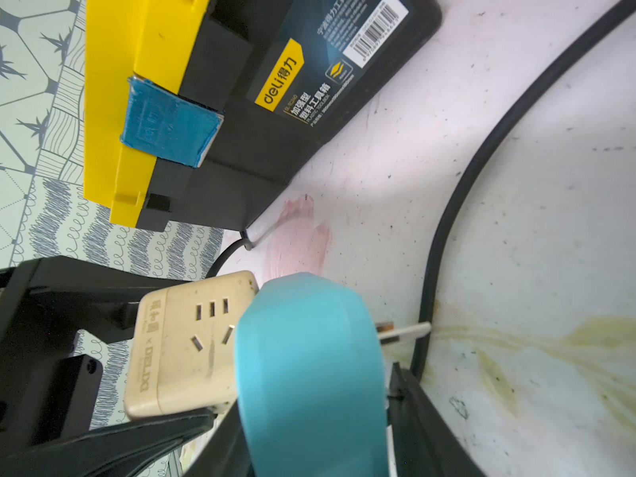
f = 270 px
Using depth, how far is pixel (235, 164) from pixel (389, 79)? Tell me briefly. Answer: That's roughly 6.2 inches.
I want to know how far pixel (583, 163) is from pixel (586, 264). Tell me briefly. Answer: Straight line: 1.6 inches.
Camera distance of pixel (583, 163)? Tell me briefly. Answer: I'd estimate 4.3 inches.
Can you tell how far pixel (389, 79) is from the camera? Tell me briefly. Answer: That's 8.1 inches.
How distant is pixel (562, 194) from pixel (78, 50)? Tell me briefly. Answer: approx 23.0 inches
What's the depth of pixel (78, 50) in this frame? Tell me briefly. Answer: Approximately 15.5 inches.
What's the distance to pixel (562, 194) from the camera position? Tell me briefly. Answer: Close to 4.4 inches.
